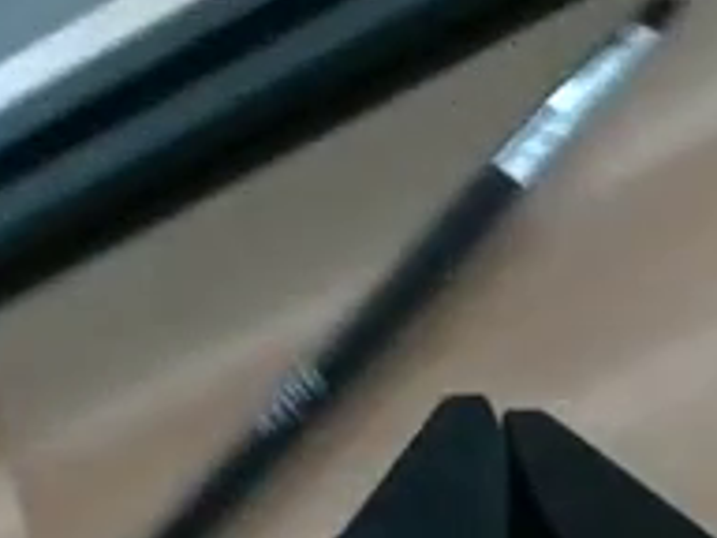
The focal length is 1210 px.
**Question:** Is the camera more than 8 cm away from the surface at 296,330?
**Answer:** yes

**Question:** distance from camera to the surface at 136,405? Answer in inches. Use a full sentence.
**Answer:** The camera is separated from the surface at 136,405 by 7.1 in.

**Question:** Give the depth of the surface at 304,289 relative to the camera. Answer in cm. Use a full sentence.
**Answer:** The distance from the camera to the surface at 304,289 is 17.8 cm.

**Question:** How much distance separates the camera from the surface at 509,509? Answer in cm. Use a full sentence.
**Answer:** From where the picture was taken, the surface at 509,509 is about 8.5 cm away.

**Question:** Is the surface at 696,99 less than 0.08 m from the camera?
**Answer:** no

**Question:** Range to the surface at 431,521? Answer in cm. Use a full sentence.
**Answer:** Seen from the camera, the surface at 431,521 lies at a depth of 8.0 cm.

